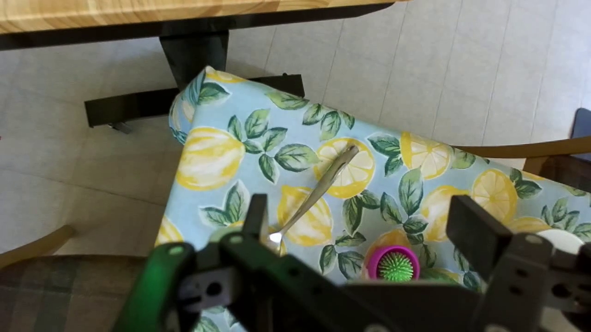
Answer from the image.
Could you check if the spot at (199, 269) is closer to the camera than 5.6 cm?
no
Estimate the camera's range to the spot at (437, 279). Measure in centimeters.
The depth of the spot at (437, 279) is 40.0 cm.
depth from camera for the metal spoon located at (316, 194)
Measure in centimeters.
Measured from the camera, the metal spoon located at (316, 194) is 40.2 cm away.
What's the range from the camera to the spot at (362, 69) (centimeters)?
The image puts the spot at (362, 69) at a depth of 124.6 cm.
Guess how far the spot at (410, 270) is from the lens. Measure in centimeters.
The camera sees the spot at (410, 270) at a depth of 39.4 cm.
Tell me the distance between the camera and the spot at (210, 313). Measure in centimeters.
The spot at (210, 313) lies at roughly 37.3 cm from the camera.
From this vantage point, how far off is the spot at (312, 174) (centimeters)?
Measured from the camera, the spot at (312, 174) is 40.6 cm away.
